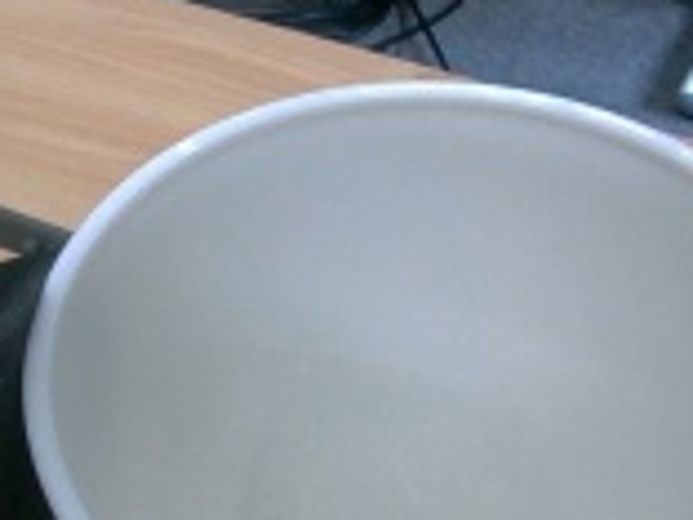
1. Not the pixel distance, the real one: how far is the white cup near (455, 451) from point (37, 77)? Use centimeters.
approximately 32.9 cm
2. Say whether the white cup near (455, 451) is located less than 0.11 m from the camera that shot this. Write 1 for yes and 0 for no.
0
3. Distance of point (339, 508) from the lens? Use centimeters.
approximately 14.3 cm
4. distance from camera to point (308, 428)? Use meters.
approximately 0.131 m
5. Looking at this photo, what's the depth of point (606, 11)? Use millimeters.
approximately 1702 mm
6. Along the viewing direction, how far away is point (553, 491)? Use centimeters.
approximately 13.2 cm
